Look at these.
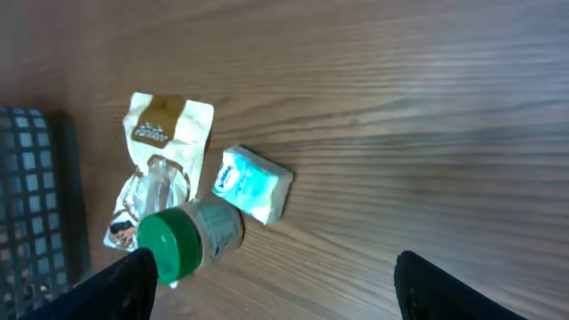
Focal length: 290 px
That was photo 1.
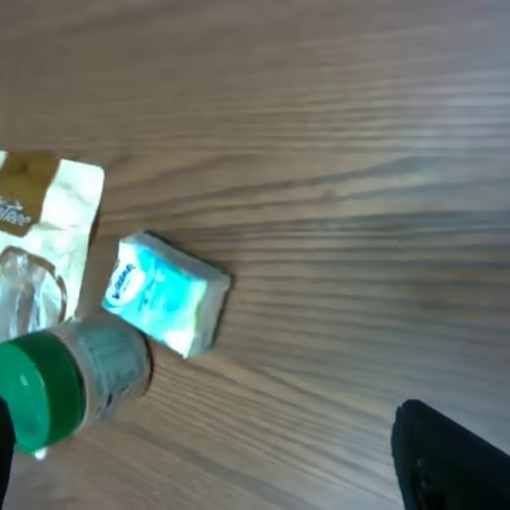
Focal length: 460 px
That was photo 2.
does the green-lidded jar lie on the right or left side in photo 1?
left
